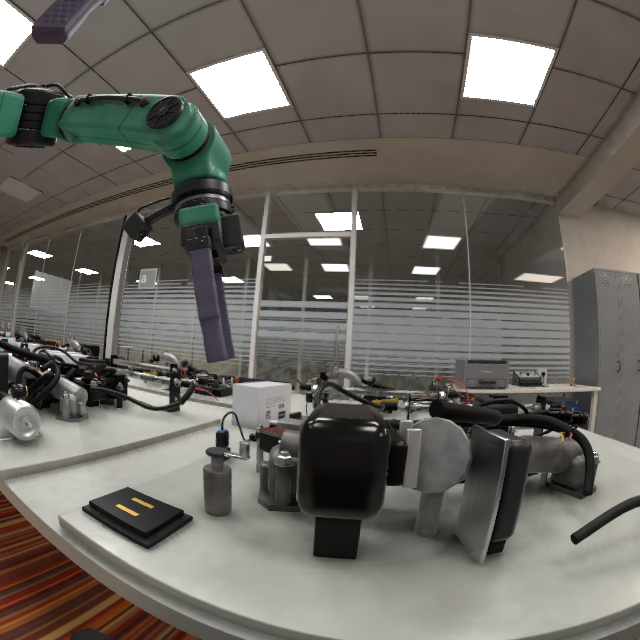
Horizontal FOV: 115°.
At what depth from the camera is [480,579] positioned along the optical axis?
177 mm

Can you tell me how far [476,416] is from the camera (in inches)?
11.78

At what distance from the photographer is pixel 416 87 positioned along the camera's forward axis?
167.9 centimetres

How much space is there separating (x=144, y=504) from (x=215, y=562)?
10.8 centimetres

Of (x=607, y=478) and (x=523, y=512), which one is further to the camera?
(x=607, y=478)

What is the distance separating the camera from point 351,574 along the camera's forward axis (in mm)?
205

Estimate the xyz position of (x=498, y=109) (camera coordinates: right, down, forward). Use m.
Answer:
(1.300, -1.533, 1.699)

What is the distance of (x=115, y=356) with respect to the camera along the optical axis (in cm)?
125.8

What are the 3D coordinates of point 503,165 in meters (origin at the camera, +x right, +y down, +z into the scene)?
(1.698, -1.429, 2.357)

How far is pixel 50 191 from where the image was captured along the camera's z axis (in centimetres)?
286.6

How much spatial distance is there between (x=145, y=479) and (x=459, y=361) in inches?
94.29

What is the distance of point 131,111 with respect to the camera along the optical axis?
0.237 meters

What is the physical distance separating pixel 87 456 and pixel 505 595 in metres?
0.555

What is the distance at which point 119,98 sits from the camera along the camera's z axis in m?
0.233

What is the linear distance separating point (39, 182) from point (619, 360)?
6581mm

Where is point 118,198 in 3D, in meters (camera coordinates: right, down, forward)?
(-2.609, -1.573, 3.331)

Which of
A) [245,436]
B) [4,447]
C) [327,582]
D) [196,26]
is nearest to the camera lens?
[327,582]

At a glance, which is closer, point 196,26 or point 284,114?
point 196,26

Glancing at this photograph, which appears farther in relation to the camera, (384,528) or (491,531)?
(384,528)

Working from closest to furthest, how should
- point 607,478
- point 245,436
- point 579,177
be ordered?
1. point 607,478
2. point 245,436
3. point 579,177

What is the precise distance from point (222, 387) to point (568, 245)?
349.1cm

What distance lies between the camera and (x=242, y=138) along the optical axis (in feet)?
7.837

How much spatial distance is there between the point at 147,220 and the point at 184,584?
0.350 metres
